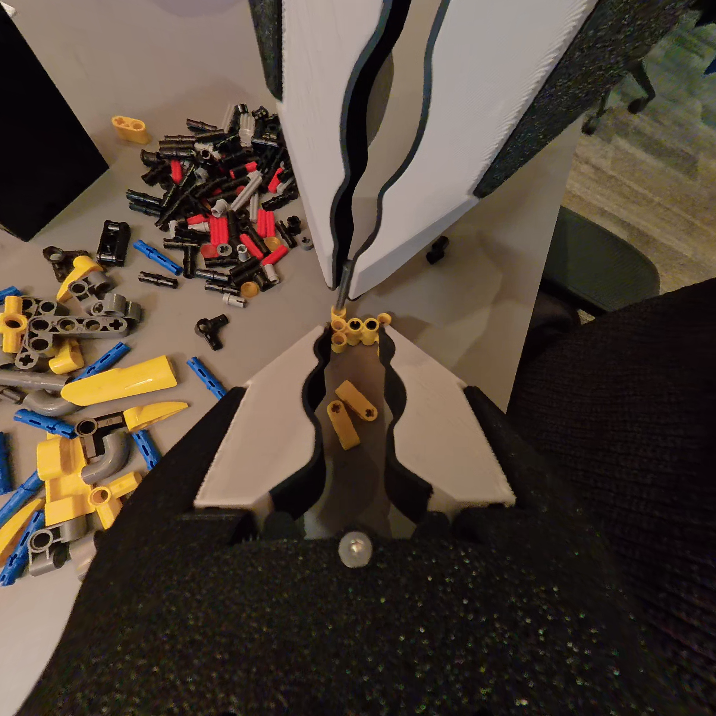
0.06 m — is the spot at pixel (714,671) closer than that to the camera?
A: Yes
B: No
B
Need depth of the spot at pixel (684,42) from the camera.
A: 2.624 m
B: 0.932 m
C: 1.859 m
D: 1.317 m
C
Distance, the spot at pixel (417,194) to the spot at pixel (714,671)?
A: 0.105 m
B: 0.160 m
B
